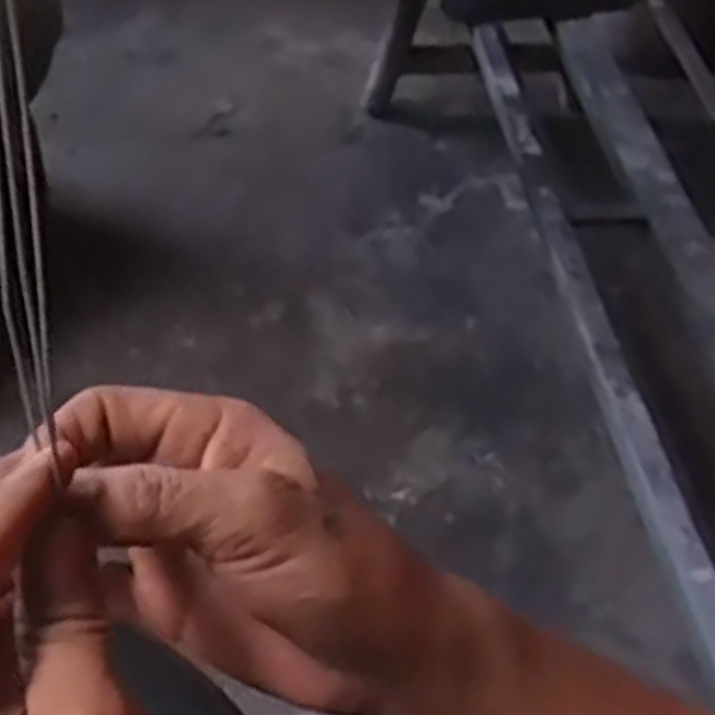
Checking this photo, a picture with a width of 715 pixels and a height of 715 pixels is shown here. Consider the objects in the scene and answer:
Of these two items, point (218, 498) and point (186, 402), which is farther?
point (186, 402)

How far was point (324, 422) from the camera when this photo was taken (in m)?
1.317

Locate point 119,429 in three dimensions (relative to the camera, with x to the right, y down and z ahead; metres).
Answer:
(-0.075, 0.023, 0.336)

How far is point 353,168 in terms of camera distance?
76.92 inches

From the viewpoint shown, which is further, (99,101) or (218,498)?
(99,101)

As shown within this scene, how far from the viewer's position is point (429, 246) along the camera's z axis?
1.658 m

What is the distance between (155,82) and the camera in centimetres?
185.5

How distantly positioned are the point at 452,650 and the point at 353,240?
53.64 inches

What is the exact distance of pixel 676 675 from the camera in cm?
111.3

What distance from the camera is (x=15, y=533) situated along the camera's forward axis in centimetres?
27.7

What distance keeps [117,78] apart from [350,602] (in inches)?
65.85

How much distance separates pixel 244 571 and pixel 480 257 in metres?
1.384

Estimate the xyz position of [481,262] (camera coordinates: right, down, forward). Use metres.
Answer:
(0.183, -0.138, 1.649)

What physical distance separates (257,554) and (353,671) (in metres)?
0.054

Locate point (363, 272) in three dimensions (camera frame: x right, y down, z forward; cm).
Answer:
(0.6, -11.8, 156.4)

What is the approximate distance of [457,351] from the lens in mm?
1401

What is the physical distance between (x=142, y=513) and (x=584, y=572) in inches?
36.88

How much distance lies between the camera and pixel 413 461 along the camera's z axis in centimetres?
128.8

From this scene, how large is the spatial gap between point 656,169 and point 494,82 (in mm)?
244

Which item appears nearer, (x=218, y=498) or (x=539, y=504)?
(x=218, y=498)

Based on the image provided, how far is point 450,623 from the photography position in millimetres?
332

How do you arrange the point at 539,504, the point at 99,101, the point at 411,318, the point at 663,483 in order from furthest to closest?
the point at 99,101
the point at 411,318
the point at 539,504
the point at 663,483

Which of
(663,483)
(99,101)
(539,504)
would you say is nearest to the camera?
(663,483)
